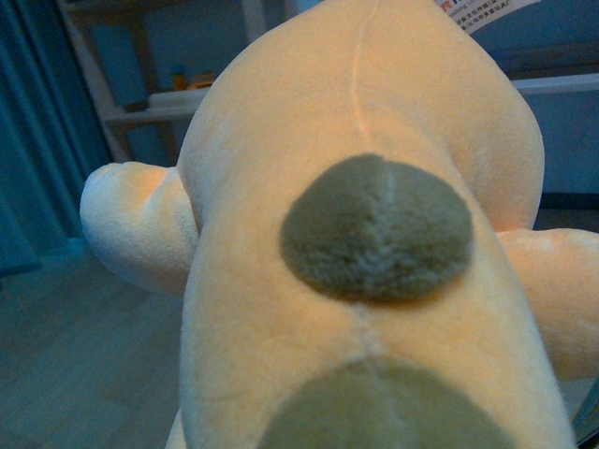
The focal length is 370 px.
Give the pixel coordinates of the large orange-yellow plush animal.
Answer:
[365, 123]

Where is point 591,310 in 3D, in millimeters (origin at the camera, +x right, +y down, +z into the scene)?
(66, 18, 83)

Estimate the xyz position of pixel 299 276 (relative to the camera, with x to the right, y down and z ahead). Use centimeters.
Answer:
(0.0, 0.8, 6.6)

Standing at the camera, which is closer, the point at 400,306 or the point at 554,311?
the point at 400,306

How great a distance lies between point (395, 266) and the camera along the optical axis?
0.06 metres

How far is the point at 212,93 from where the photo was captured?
105 millimetres

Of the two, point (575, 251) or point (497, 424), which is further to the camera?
point (575, 251)

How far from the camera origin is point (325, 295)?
6.4 centimetres

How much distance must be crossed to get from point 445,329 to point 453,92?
0.195 feet

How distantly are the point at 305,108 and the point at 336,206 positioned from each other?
0.89 inches

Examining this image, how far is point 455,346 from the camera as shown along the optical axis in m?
0.06

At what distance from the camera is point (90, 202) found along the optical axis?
4.56 inches

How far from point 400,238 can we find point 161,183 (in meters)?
0.08

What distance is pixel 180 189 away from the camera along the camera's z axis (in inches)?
4.19

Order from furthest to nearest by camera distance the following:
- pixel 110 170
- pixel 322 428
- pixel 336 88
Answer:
pixel 110 170, pixel 336 88, pixel 322 428

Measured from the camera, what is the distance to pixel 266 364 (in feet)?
0.20

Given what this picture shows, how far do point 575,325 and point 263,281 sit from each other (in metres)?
0.07

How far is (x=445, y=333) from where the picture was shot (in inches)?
2.47
